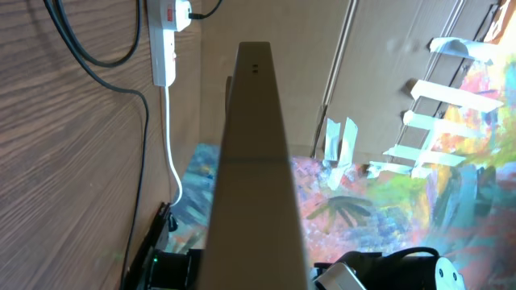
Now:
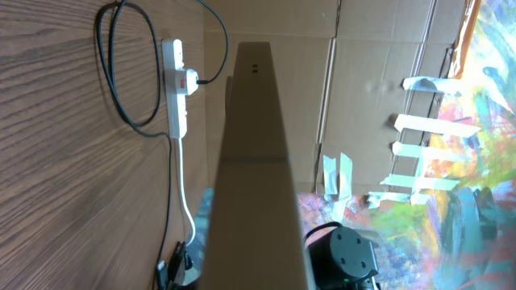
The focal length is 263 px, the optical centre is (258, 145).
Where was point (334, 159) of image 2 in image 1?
[338, 124]
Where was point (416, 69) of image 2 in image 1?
[449, 28]
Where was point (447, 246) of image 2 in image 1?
[437, 220]
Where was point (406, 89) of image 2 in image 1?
[433, 51]
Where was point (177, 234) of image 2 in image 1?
[161, 194]
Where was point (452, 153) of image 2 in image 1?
[466, 128]
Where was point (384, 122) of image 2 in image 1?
[400, 88]
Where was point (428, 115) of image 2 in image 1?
[450, 84]
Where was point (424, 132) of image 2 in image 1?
[441, 102]
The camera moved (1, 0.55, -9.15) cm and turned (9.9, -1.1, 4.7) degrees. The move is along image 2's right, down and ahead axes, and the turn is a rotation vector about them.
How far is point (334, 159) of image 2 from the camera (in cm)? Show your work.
Match in image 1: (338, 124)
Lens distortion: small
Without the rotation = (338, 124) rotated by (-9.9, 1.1, -4.7) degrees = (343, 163)
Parallax in x = 343 - 334 = 9 px, too small to triangulate
Depth by eye: about 106.1 cm
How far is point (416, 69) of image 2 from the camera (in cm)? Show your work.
Match in image 1: (449, 28)
Lens distortion: small
Without the rotation = (449, 28) rotated by (-9.9, 1.1, -4.7) degrees = (436, 64)
Parallax in x = 436 - 416 = 20 px
Pixels from centre = 436 - 258 = 178 px
Depth = (focal length * move right - pixels from centre * move ahead) / parallax = (263 * 1 - 178 * (-9.15)) / 20 = (263 - (-1628.7)) / 20 = 1891.7 / 20 = 94.6 cm
